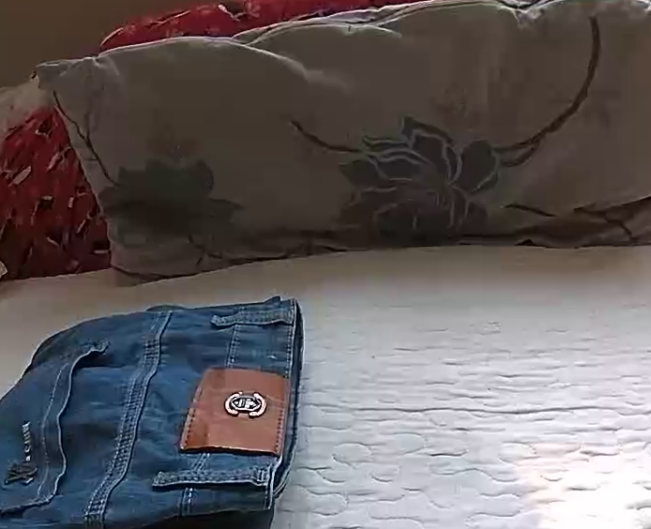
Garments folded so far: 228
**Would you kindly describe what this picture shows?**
A folded pair of blue denim jeans with a brown patch lies on a white quilted surface in front of a pale floral pillow and a red patterned fabric item.

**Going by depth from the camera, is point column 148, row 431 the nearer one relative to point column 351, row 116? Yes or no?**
Yes.

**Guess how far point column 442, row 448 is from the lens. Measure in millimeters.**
About 319 mm.

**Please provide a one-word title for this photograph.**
Bedding

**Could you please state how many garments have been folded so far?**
A total of 228 garments have been folded so far.

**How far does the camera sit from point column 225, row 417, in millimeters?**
About 297 mm.

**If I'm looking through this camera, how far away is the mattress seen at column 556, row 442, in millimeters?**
About 312 mm.

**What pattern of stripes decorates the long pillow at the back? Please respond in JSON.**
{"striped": false, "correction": "The long pillow is decorated with a floral design rather than stripes."}

